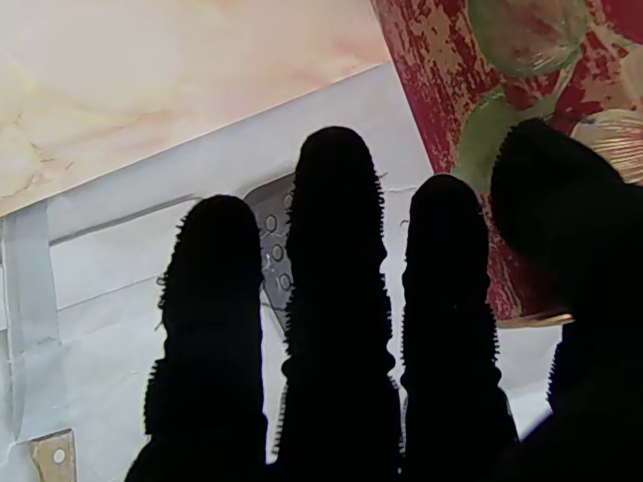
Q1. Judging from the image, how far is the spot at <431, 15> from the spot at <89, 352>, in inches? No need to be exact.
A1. 12

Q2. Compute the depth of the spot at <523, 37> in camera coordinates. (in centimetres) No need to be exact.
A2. 11

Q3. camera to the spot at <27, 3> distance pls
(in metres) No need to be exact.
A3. 0.21

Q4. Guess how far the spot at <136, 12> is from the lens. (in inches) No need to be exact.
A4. 9

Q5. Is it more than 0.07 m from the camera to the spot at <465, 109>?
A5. yep

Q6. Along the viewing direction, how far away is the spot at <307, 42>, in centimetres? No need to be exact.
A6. 27

